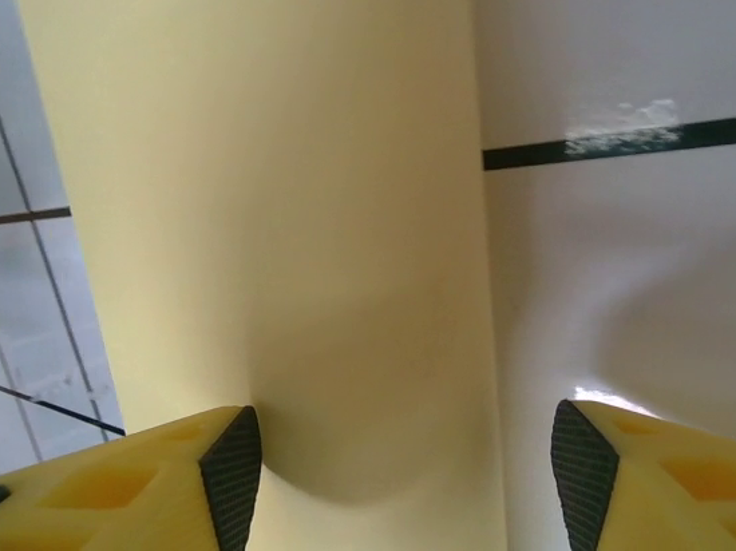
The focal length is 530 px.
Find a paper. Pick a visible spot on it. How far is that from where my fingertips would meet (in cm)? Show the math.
Where the fingertips would meet: pixel (406, 430), depth ≈ 9.3 cm
Paper: pixel (276, 177), depth ≈ 8.6 cm
Forward = object depth − fingertip depth = 8.6 − 9.3 = -0.7 cm
Right of the fingertips ≈ -2.1 cm
Down from the fingertips ≈ -4.4 cm
Total distance = √(forward² + right² + down²) = √((-0.7)² + (-2.1)² + (-4.4)²) = 4.9 cm
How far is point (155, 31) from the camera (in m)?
0.089
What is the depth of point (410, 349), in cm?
9.1
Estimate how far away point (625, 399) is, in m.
0.099
